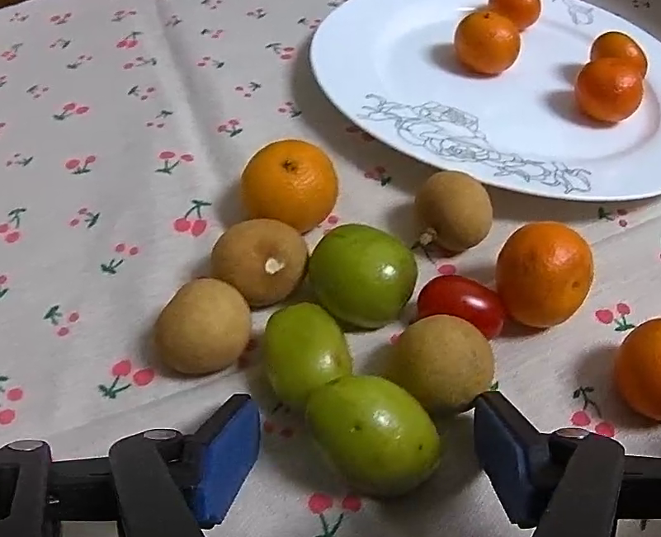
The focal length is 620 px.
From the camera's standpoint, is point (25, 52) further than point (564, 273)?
Yes

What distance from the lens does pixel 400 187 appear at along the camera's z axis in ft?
0.77

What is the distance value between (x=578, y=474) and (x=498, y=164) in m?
0.16

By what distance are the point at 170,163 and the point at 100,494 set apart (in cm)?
17.3

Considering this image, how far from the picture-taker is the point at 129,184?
0.771ft

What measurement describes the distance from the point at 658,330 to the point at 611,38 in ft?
0.58

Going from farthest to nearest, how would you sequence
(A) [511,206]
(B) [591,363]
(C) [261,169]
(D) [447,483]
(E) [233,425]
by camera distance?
1. (A) [511,206]
2. (C) [261,169]
3. (B) [591,363]
4. (D) [447,483]
5. (E) [233,425]

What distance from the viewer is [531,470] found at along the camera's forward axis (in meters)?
0.10

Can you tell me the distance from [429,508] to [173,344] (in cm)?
8.2

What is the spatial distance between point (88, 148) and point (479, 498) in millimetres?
210

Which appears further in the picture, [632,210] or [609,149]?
[609,149]

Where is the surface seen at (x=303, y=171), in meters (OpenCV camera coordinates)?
(-0.009, -0.032, 0.204)

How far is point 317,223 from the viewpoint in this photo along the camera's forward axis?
0.21 meters

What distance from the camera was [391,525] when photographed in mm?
148

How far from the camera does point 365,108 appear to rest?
24.7 cm

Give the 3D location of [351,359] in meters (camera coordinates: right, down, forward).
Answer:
(0.006, 0.027, 0.181)

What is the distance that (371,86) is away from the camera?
0.26 metres

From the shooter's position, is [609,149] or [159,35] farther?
[159,35]

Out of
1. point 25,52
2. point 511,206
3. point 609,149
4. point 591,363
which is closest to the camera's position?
point 591,363

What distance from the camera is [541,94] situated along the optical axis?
0.28 metres

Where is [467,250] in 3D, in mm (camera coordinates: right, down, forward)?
(48, -6, 212)

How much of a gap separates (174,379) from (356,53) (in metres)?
0.18

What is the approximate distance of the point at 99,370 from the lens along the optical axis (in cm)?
18.0
